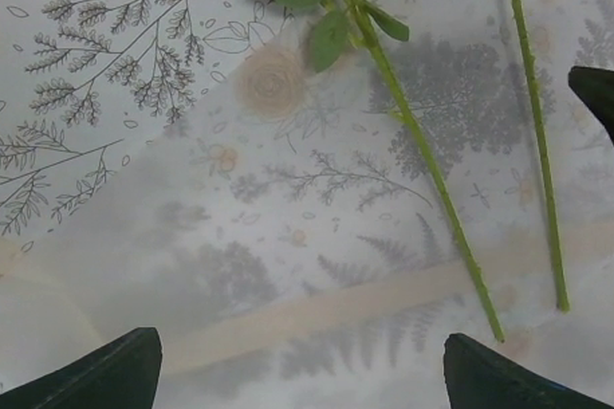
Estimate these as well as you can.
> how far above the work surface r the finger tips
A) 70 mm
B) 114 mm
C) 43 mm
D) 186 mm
D)
